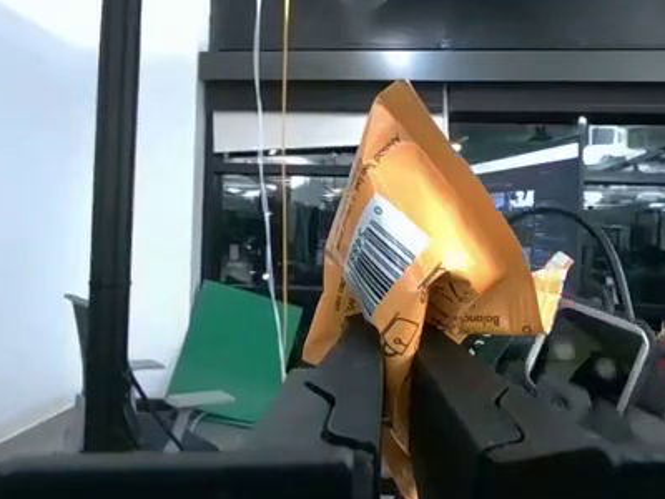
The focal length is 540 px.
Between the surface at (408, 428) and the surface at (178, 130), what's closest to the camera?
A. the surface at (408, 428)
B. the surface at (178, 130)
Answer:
A
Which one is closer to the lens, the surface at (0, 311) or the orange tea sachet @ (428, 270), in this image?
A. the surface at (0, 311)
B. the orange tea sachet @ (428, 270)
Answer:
B
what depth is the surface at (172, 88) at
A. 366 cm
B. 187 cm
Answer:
A
